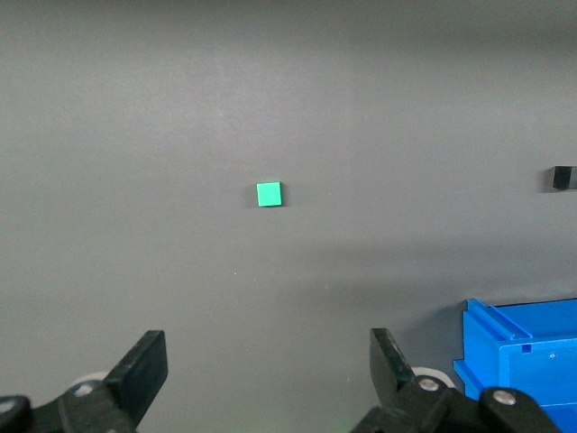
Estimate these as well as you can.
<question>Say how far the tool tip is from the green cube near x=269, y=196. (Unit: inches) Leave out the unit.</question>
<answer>16.3</answer>
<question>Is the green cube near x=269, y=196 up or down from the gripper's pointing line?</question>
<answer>up</answer>
